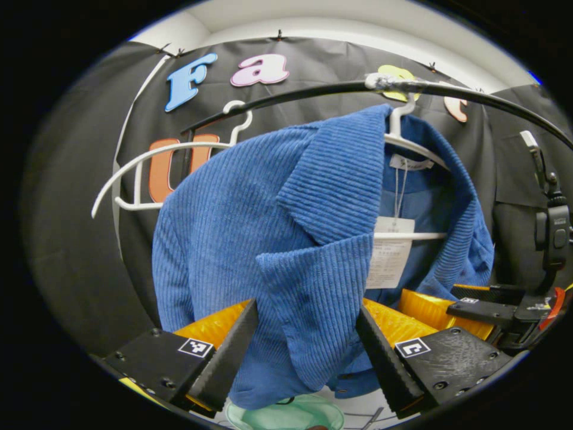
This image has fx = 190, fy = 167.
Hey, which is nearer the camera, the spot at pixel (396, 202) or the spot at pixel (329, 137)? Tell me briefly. The spot at pixel (329, 137).
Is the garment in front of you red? No, the garment is blue.
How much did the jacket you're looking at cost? I can't tell what the jacket cost from this picture.
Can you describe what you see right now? I see a blue corduroy jacket on a white hanger between my gripper's jaws, with another white hanger on the rail and colourful letters on a black backdrop behind it.
